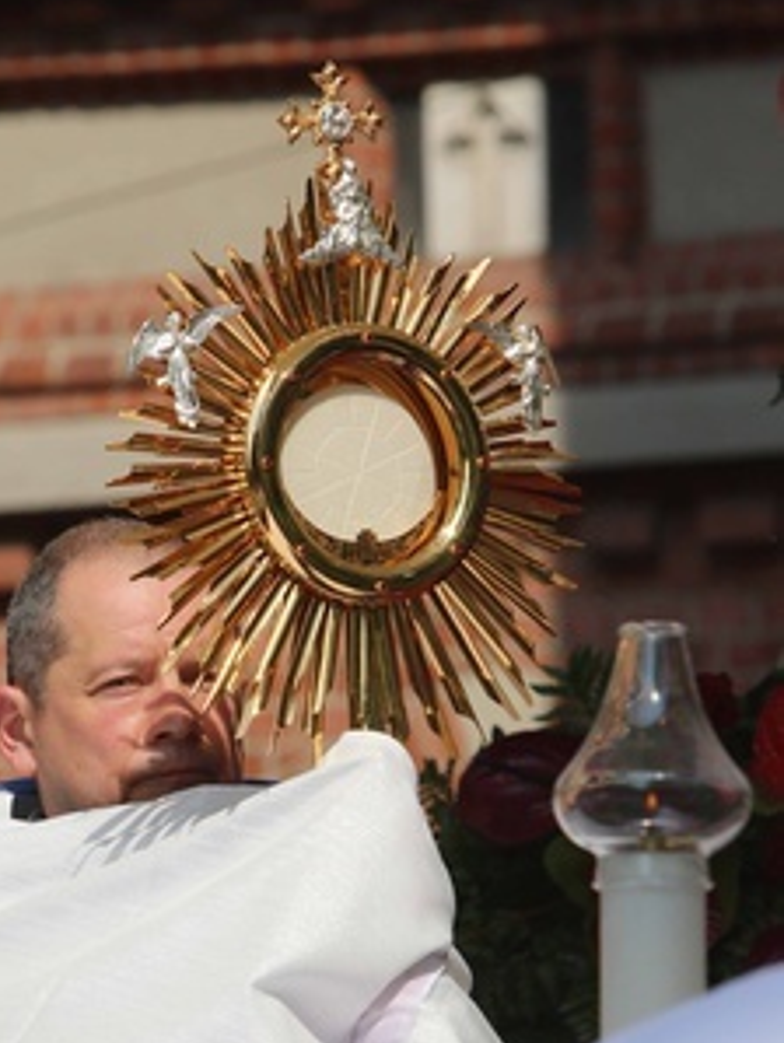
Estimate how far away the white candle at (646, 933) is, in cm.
559.8
